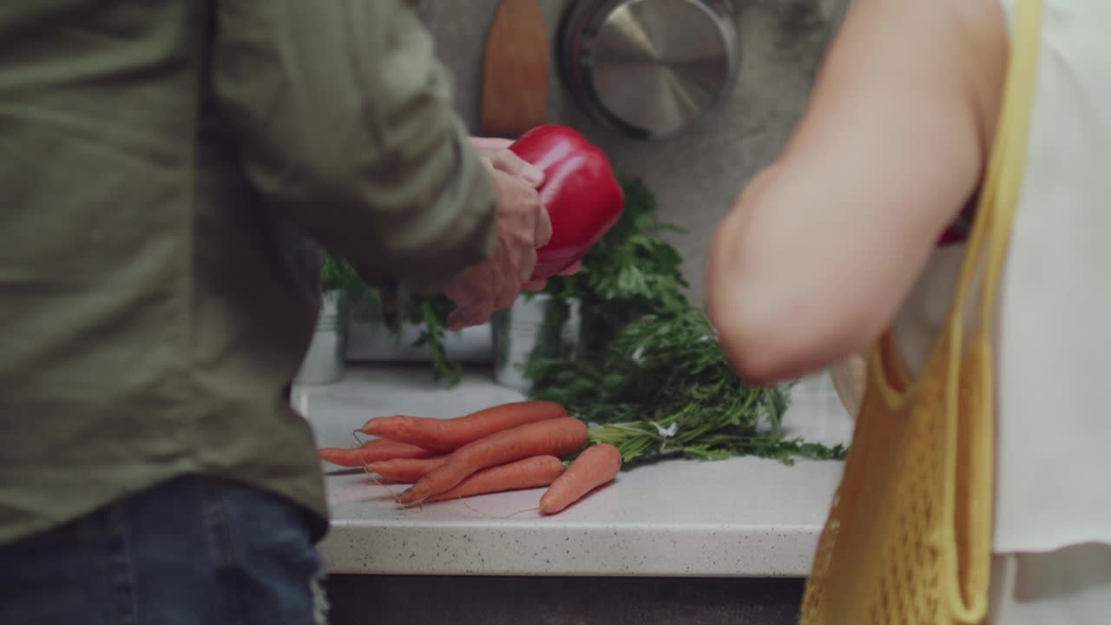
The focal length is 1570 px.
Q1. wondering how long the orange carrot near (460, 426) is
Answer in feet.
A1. 0.6

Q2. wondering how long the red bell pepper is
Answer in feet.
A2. 0.3

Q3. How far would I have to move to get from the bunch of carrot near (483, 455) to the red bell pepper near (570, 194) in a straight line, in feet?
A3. 1.0

